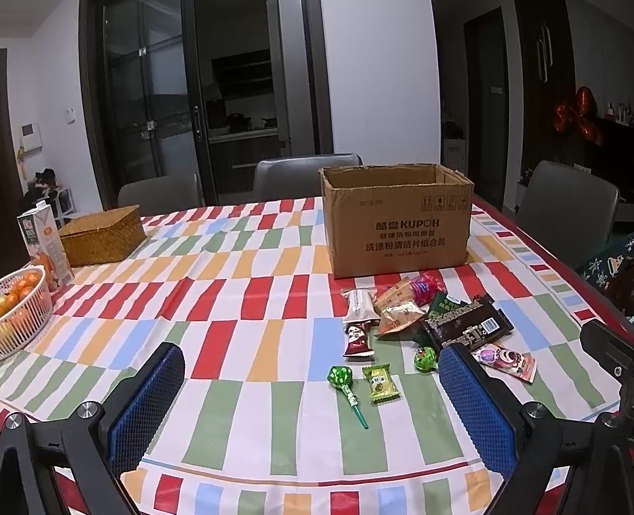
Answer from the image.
Question: How far into the scene is the spot at x=84, y=81, counting from the camera in centimetres? Roughly is fine. Write numbers in words.
Answer: one hundred thirty-two centimetres

Question: Need the closer of the spot at x=116, y=87 and the spot at x=176, y=379 to the camera.
Answer: the spot at x=176, y=379

Question: Could you estimate how much farther the spot at x=451, y=168 is from the camera than the spot at x=70, y=163 in centimetres? Roughly is fine. Write numbers in words.
Answer: one hundred eighty-eight centimetres

Question: How far does the camera sit from the spot at x=102, y=191 in centimetres? Roughly is fine. Write numbers in words.
Answer: one hundred sixty-seven centimetres

Question: what depth is the spot at x=289, y=190 at
Use centimetres. Roughly is fine. Write numbers in words.
Answer: one hundred centimetres

Question: Report the point-to-point distance between the spot at x=289, y=190 and the spot at x=102, y=191. Use centimetres. Roughly is fine. Write numbers in words.
Answer: one hundred fifty-two centimetres

Question: Work out how far the spot at x=84, y=81 is from the spot at x=451, y=168. Use centimetres. Roughly is fine. Write numbers in words.
Answer: three hundred eighty centimetres

